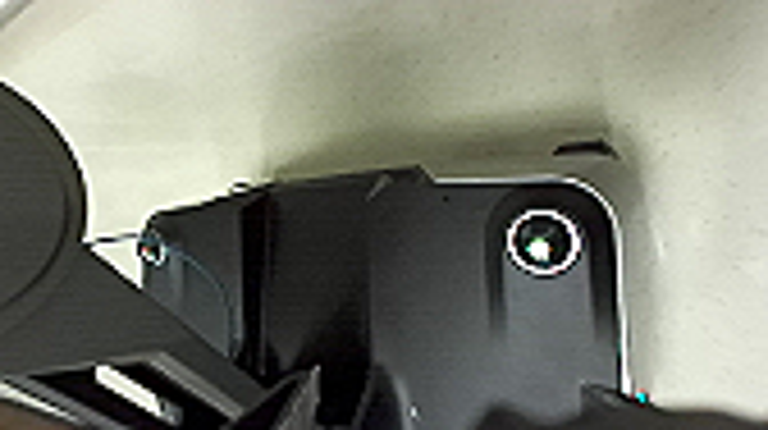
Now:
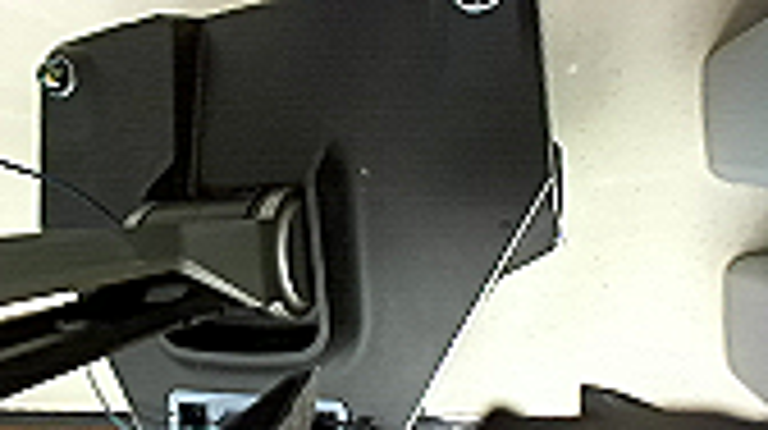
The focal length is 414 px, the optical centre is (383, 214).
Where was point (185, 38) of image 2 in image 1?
[252, 222]
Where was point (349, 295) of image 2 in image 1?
out of view
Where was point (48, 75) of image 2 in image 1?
[144, 248]
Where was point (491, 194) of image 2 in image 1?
out of view
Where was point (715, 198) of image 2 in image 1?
out of view
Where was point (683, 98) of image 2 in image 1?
out of view
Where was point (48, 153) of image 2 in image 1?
hidden
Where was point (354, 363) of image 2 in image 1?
out of view
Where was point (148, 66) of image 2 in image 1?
[221, 249]
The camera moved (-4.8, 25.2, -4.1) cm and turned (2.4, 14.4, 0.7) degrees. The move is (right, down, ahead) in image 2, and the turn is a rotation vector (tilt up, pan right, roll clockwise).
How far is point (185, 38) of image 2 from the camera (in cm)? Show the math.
Same point in image 1: (252, 222)
Lens distortion: small
With the camera's turn undone = (252, 222) rotated by (-2.4, -14.4, -0.7) degrees = (125, 244)
Parallax in y = 244 - 38 = 206 px
Pixels from centre = 244 - 214 = 30 px
Depth = (focal length * move down - pixels from centre * move ahead) / parallax = (414 * 25.2 - 30 * (-4.1)) / 206 = (10432.8 - (-123)) / 206 = 10555.8 / 206 = 51.2 cm
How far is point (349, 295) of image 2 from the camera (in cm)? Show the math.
Same point in image 1: out of view, so can't triangulate
Depth ≈ 41.0 cm
